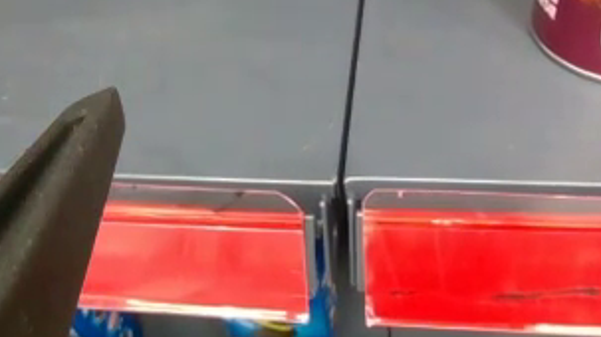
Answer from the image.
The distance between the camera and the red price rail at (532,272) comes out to 195 millimetres.
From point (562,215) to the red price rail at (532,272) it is 20 millimetres.
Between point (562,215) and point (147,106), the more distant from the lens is point (147,106).
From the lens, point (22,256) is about 84 millimetres away.
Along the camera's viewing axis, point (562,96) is 217 millimetres out.
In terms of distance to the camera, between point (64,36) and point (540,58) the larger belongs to point (64,36).
